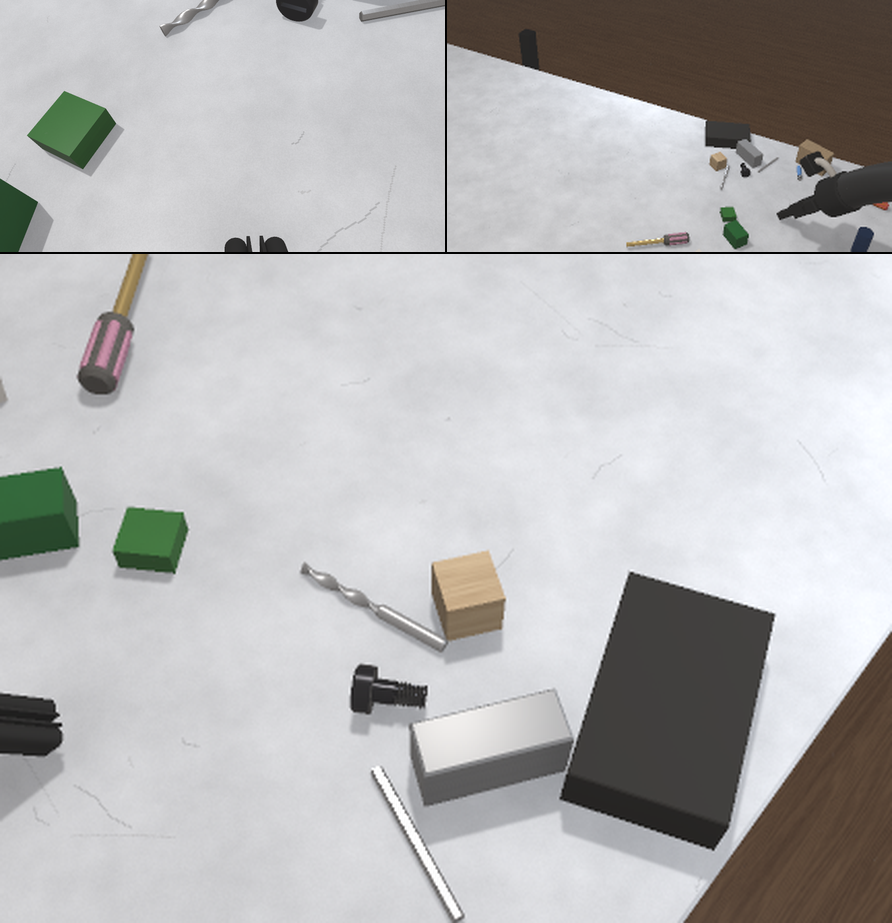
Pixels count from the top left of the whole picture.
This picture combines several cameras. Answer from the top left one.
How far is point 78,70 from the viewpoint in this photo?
0.221 m

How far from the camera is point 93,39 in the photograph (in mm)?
233

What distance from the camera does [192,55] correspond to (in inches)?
8.56

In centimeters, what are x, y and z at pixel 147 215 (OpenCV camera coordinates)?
(-3.4, 4.1, 17.0)

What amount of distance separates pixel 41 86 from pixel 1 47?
0.049m

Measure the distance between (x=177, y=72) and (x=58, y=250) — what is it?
0.359ft

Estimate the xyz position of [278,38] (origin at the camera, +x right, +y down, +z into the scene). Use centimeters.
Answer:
(3.3, -5.1, 21.6)

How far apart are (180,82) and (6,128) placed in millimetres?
99

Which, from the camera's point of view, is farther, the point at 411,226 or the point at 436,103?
the point at 436,103

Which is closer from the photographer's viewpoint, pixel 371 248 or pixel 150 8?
pixel 371 248

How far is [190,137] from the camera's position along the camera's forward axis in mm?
189

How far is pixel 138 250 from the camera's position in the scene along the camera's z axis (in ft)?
0.534

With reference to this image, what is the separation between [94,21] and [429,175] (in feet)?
0.696

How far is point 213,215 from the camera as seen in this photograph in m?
0.167

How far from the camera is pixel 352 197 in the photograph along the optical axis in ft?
0.539

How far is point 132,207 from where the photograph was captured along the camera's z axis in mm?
173

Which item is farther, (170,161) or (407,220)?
(170,161)

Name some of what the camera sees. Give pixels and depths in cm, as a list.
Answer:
- block (73, 129): 18.1 cm
